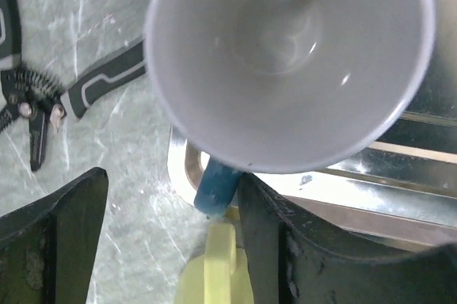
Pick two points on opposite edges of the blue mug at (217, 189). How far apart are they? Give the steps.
Actual span ≈ 1.4 cm
Opposite edges: (201, 182), (233, 196)
Span in pixels = √((233 − 201)² + (196 − 182)²) = 35 px
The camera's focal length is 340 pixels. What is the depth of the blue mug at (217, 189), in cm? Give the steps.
Depth = focal length × actual span / span in pixels = 340 × 1.4 / 35 = 13.6 cm
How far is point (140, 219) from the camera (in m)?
0.259
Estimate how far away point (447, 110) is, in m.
0.193
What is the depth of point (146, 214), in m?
0.257
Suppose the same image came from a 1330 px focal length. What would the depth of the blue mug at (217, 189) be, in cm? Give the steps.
Depth = focal length × actual span / span in pixels = 1330 × 1.4 / 35 = 53.2 cm
